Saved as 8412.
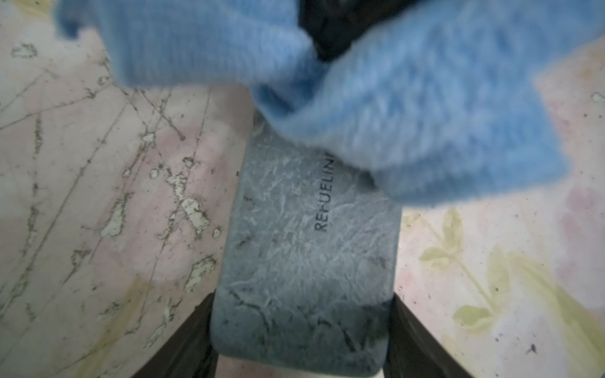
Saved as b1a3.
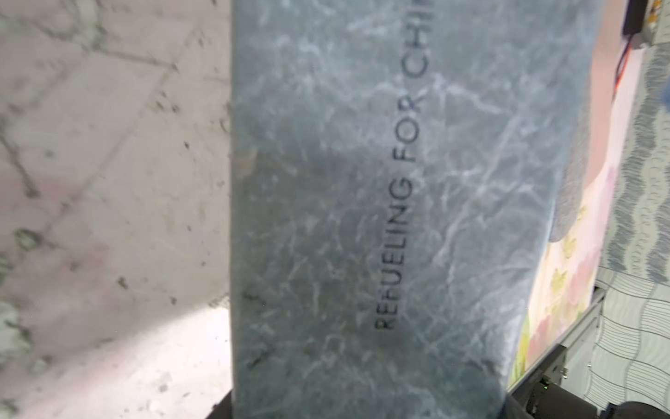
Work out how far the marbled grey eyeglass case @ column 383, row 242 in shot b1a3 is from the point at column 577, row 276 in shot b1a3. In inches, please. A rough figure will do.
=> 21
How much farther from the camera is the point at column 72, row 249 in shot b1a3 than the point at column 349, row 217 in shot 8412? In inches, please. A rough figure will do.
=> 1
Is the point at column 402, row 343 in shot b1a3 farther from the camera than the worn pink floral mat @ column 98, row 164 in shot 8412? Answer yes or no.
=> no
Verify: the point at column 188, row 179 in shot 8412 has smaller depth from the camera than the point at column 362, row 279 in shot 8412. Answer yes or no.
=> no
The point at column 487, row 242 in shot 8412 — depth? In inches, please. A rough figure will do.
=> 5
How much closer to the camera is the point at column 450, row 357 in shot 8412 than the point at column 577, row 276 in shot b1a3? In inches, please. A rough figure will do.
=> 15
